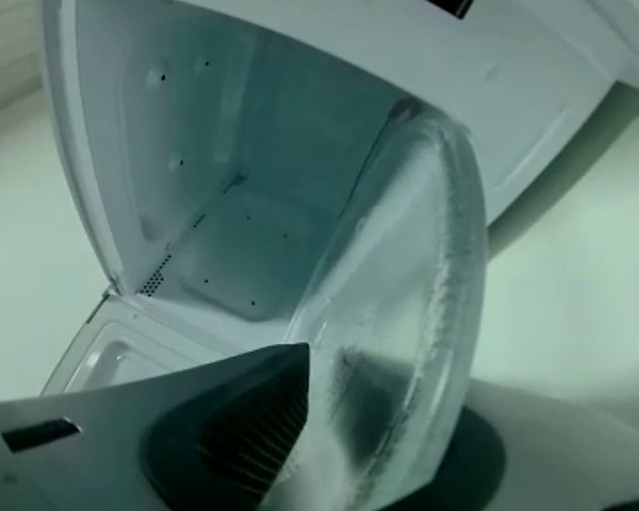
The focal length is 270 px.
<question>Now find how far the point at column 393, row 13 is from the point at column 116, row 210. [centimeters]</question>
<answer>Around 21.9 cm.</answer>
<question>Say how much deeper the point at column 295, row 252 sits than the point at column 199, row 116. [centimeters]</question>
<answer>Around 13.4 cm.</answer>
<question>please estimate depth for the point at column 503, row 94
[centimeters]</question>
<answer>Around 6.2 cm.</answer>
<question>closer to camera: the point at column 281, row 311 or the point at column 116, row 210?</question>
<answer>The point at column 116, row 210.</answer>
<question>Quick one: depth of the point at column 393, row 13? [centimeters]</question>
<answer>Around 5.4 cm.</answer>
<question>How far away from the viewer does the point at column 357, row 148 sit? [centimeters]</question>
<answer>Around 34.0 cm.</answer>
